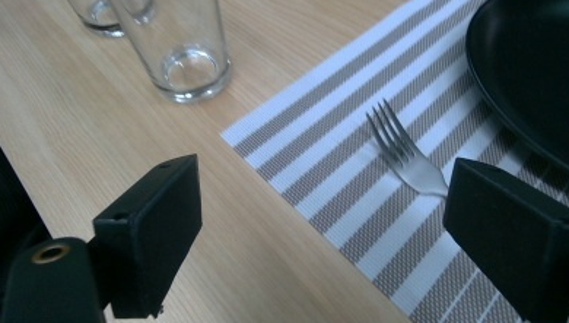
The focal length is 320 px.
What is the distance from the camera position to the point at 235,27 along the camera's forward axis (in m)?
0.270

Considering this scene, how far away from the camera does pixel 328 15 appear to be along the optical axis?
0.277m

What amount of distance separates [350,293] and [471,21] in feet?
0.686

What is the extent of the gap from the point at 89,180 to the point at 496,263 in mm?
210

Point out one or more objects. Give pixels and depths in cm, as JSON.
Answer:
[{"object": "striped mat", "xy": [333, 181], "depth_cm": 19.1}, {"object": "black plate", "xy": [552, 72], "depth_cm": 22.7}, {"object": "fork", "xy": [404, 154], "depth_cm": 19.5}]

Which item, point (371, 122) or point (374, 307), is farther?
point (371, 122)

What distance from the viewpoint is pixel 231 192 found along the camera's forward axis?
0.622 ft

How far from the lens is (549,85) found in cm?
22.1

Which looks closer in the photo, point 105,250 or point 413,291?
point 105,250

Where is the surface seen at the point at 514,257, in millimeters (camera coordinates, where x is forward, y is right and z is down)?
(71, 53, 22)

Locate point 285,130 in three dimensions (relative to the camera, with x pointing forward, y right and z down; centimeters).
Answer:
(21.2, 0.1, -2.1)

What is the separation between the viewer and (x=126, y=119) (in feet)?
0.723

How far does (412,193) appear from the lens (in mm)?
186

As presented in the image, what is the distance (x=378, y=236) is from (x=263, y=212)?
0.065 meters

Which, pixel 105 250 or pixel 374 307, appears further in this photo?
pixel 374 307

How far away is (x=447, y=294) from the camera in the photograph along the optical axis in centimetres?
15.7

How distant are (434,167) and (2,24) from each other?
36.8 cm

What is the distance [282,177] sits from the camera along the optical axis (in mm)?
194
